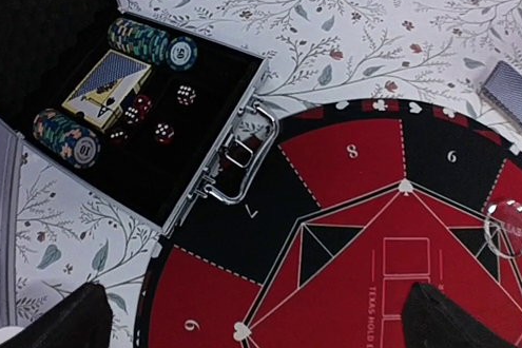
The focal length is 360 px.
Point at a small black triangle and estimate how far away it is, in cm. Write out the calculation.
Pixel: (315, 256)
Edge pixels: (300, 256), (330, 257)
Size in pixels = sqrt((330 - 300)**2 + (257 - 256)**2) = 30 px
True size ~ 2.6 cm
Distance from the camera = focal length * true size / size in pixels = 360 * 2.6 / 30 = 31.2 cm
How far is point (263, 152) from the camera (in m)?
0.342
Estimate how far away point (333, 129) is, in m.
0.359
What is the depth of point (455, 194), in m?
0.318
